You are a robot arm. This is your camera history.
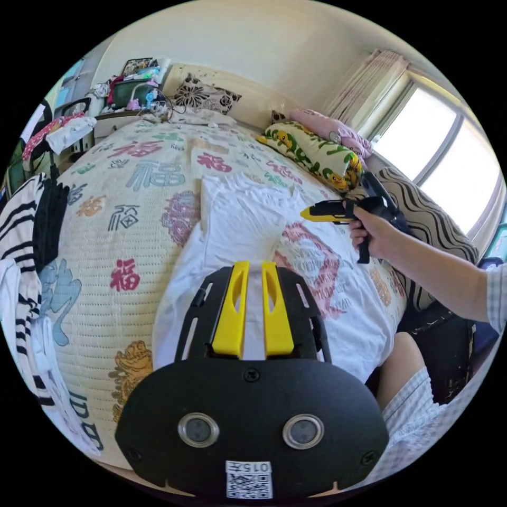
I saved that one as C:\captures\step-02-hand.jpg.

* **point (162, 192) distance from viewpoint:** 29 cm
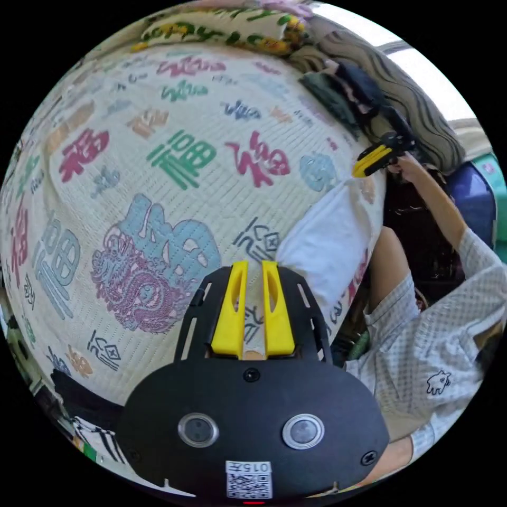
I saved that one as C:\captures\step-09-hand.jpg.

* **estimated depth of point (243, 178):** 25 cm
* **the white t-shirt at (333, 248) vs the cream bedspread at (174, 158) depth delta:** 13 cm
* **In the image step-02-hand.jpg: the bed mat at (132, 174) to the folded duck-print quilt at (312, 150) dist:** 128 cm
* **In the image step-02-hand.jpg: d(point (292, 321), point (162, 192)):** 38 cm
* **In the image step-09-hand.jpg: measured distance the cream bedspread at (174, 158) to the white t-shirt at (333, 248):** 38 cm
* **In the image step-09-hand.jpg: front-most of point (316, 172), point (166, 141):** point (166, 141)
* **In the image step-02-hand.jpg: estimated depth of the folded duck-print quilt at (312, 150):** 100 cm
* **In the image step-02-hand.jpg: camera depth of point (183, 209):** 29 cm
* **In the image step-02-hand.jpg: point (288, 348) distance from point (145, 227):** 29 cm
